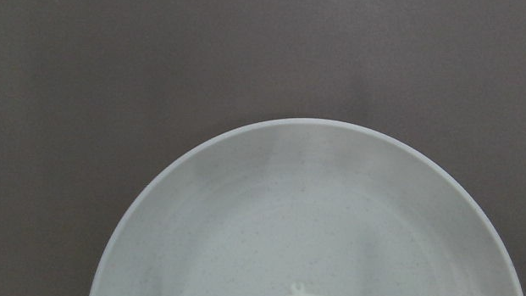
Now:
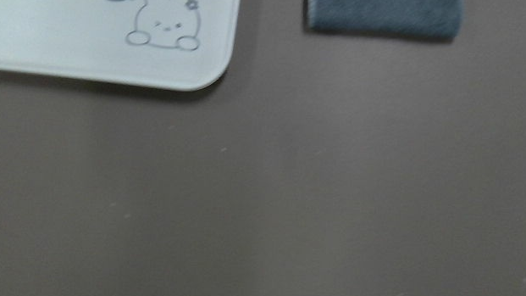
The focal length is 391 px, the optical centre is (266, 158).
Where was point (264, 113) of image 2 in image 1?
out of view
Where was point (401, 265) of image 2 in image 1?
out of view
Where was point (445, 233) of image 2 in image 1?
out of view
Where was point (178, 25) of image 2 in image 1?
out of view
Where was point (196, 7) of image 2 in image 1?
out of view
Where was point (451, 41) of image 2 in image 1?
out of view
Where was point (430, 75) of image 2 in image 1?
out of view
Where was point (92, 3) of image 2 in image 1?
out of view
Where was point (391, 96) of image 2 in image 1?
out of view
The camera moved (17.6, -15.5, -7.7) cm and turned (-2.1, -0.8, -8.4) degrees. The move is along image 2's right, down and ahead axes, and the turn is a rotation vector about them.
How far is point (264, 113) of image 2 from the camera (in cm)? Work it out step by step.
In image 1: out of view, so can't triangulate
Depth by eye ≈ 31.3 cm
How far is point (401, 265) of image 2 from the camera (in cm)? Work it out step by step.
In image 1: out of view, so can't triangulate
Depth by eye ≈ 29.8 cm
